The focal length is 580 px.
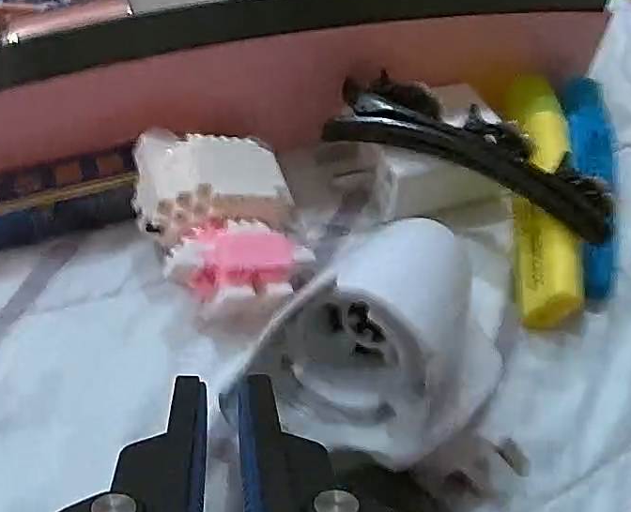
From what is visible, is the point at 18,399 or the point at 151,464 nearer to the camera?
the point at 151,464

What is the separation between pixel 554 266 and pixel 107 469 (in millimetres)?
132

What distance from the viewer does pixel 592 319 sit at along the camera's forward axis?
168mm

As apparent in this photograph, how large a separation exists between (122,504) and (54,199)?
107mm

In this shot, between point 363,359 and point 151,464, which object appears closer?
point 151,464

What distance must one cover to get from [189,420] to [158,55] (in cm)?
10.0

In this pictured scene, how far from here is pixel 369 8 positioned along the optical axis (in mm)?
163

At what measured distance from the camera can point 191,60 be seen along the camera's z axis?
0.502 feet

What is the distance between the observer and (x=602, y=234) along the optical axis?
6.20 inches

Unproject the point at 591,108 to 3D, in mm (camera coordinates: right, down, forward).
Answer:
(113, -58, 210)

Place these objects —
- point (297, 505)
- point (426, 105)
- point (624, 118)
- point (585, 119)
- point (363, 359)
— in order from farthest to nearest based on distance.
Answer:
1. point (624, 118)
2. point (585, 119)
3. point (426, 105)
4. point (363, 359)
5. point (297, 505)

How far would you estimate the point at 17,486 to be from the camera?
11.8 centimetres

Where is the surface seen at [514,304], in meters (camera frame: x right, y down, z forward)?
(0.061, 0.015, 0.169)

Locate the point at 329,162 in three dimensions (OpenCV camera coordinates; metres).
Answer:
(0.005, -0.031, 0.193)

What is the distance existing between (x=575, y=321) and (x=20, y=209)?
0.559 ft

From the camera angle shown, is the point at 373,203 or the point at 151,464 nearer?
the point at 151,464

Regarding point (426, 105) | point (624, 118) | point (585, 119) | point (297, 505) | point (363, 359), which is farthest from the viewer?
point (624, 118)

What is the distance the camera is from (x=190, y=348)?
5.80 inches

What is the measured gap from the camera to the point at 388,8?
6.53 inches

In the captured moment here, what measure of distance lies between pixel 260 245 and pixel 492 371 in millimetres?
67

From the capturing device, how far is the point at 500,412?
14.7 centimetres

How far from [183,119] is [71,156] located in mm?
36

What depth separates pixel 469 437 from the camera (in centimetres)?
14.2
